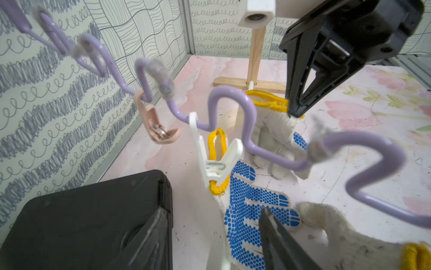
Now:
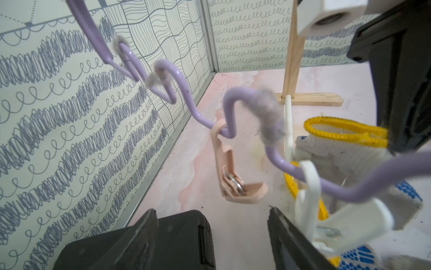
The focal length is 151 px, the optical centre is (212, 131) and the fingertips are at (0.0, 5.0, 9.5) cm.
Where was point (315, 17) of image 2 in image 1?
[244, 14]
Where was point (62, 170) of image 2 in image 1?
[24, 130]
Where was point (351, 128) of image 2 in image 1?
[268, 98]
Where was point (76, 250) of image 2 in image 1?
[41, 203]
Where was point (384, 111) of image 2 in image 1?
[288, 88]
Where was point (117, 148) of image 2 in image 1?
[84, 116]
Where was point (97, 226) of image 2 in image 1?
[62, 188]
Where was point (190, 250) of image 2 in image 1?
[149, 197]
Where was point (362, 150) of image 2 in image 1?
[274, 114]
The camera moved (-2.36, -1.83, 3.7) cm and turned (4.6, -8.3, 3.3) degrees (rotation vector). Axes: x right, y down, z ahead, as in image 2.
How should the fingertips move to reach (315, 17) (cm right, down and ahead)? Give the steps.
In image 1: (244, 14)
Lens distortion: small
Corrected for the turn = (244, 14) rotated by (-4.6, 8.3, -3.3) degrees = (259, 26)
Shift in x = 259 - 315 = -56 px
Pixels from centre = 259 - 212 = 47 px
Depth = (focal length * move right - pixels from centre * move ahead) / shift = (151 * (-2.36) - 47 * 3.7) / (-56) = (-356.36 - 173.9) / (-56) = -530.26 / (-56) = 9.5 cm
Right of the camera: about 6.5 cm
Down from the camera: about -6.6 cm
Offset = (right, down, depth) - fingertips = (6.5, -6.6, 9.5) - (0.0, 5.0, 9.5) = (6.5, -11.6, 0.0) cm
Between the fingers? no
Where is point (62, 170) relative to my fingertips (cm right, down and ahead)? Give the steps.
In image 1: (24, 130)
Lens distortion: small, but non-square pixels can throw off triangulation
Depth: about 20.1 cm
Right of the camera: about -19.9 cm
Down from the camera: about 4.9 cm
Offset = (right, down, depth) - fingertips = (-19.9, 4.9, 20.1) - (0.0, 5.0, 9.5) = (-19.9, -0.1, 10.6) cm
Between the fingers? no
